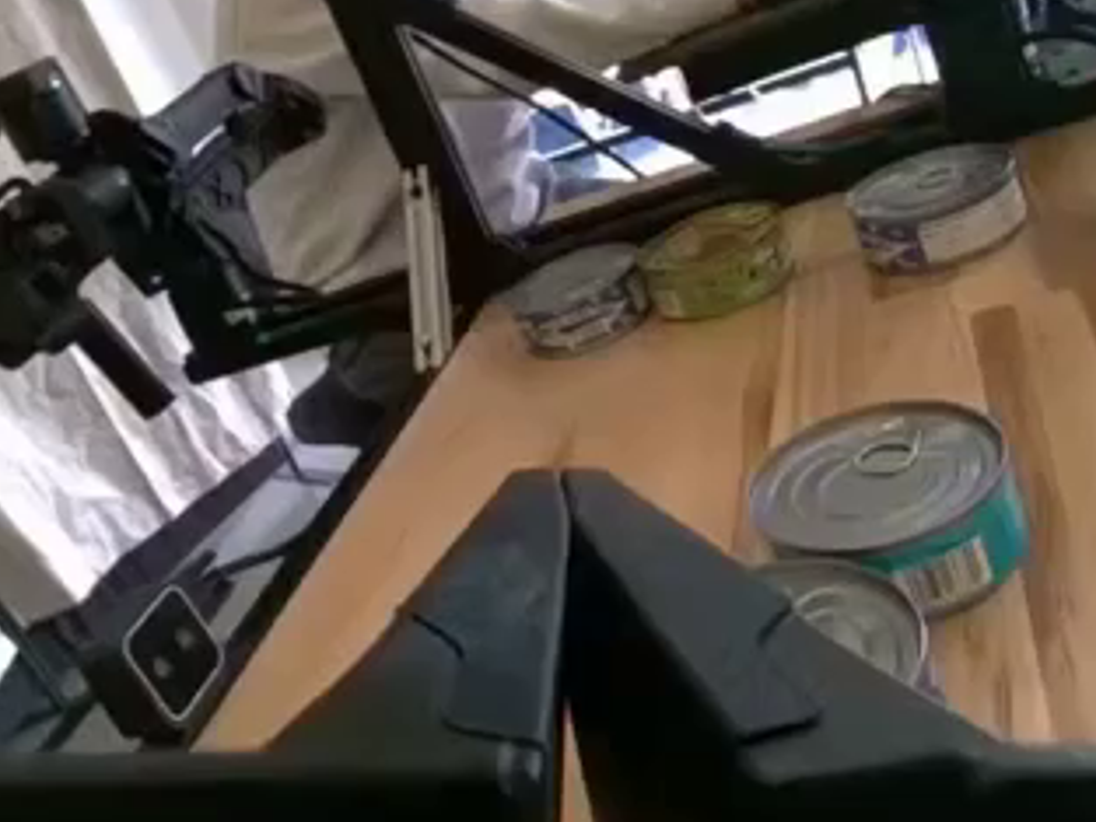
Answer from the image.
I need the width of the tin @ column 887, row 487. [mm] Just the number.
84
